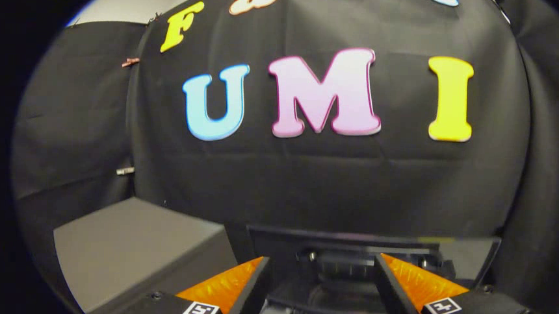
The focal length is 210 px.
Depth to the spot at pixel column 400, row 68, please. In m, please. 0.528 meters
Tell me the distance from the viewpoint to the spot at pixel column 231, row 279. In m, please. 0.104 meters
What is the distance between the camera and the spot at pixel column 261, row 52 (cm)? 69.4 centimeters
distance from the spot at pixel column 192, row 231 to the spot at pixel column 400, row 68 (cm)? 74.0 centimeters
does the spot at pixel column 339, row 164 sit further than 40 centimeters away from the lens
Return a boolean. true
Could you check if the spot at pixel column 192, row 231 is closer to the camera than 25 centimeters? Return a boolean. false
